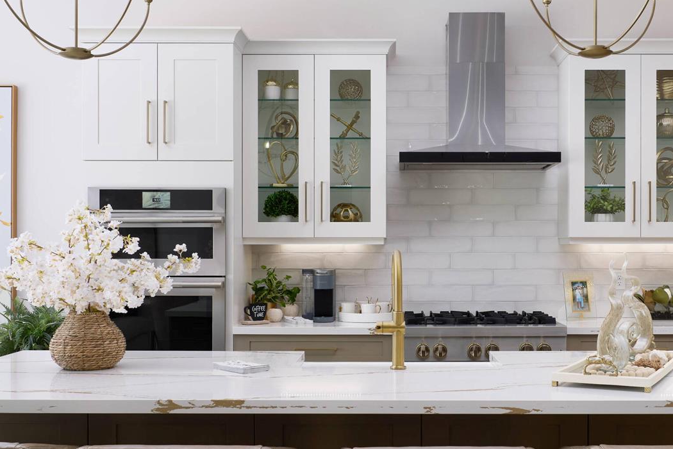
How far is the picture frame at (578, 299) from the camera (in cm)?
545.0
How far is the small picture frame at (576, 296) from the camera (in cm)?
545.0
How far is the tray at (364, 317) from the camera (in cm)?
541.6
